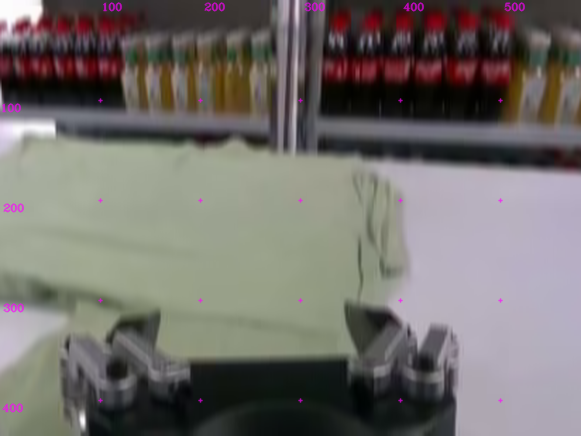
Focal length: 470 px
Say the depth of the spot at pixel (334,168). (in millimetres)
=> approximately 510 mm
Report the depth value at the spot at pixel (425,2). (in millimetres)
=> approximately 1029 mm
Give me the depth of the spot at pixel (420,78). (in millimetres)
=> approximately 863 mm
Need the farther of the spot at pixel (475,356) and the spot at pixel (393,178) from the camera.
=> the spot at pixel (393,178)
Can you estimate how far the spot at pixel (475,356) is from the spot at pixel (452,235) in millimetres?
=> approximately 138 mm
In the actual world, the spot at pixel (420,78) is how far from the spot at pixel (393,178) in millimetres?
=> approximately 445 mm
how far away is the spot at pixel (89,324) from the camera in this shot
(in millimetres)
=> approximately 293 mm
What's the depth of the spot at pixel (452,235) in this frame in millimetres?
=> approximately 400 mm
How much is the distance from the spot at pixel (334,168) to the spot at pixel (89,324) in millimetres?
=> approximately 306 mm
